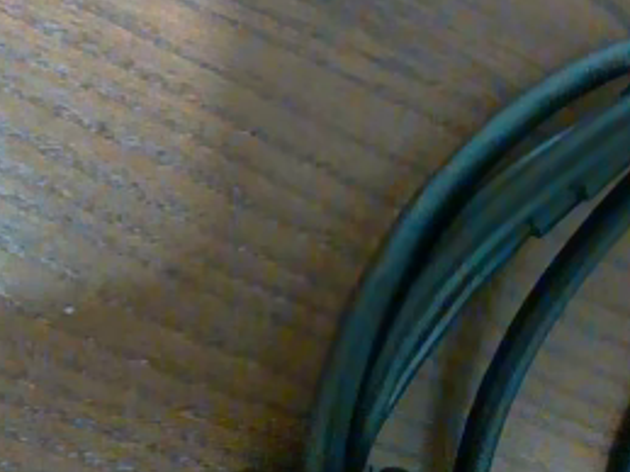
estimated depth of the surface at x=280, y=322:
97 mm
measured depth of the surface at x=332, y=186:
98 mm
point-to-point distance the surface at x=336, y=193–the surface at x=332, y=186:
1 mm
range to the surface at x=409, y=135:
100 mm
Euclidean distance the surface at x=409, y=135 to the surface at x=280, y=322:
28 mm
